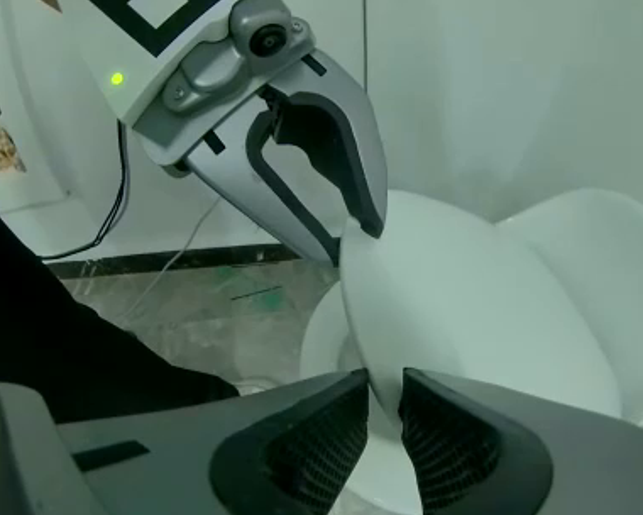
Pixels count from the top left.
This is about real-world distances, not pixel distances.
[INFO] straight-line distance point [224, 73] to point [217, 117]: 2.1 centimetres
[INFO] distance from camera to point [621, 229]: 23.0 centimetres
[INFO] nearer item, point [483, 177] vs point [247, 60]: point [247, 60]
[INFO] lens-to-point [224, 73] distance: 10.5 centimetres
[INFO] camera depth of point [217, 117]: 11.7 centimetres
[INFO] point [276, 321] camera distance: 76.3 centimetres
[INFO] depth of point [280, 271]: 85.4 centimetres
